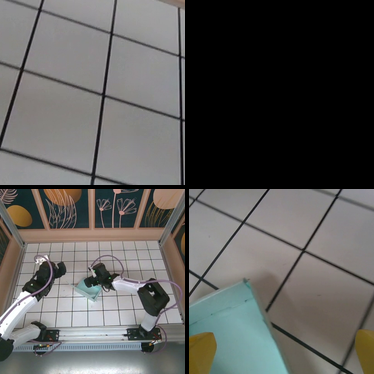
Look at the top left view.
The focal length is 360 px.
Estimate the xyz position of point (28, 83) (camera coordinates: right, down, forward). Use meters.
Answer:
(-0.072, -0.011, 0.398)

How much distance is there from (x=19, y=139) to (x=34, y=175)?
0.04m

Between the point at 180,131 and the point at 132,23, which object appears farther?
the point at 132,23

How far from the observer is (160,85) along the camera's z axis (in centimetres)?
46.4

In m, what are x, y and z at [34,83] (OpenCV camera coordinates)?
(-0.065, -0.010, 0.400)

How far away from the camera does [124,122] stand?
0.41m

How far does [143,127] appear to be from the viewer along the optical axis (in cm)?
42.1

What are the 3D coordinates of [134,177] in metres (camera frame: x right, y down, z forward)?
(0.043, 0.088, 0.384)

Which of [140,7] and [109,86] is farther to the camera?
[140,7]

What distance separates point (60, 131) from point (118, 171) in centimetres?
7.3

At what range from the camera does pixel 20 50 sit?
418 mm

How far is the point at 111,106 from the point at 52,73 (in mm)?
78

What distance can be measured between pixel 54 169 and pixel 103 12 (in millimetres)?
241

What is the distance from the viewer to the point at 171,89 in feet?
1.53

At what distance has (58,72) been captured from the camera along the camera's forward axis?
420 mm

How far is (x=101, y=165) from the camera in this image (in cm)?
37.7

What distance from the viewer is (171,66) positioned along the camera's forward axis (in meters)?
0.49

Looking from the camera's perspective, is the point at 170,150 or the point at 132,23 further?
the point at 132,23

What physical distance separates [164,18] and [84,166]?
0.27m

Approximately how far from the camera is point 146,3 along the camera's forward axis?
21.25 inches

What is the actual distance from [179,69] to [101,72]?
11.3cm
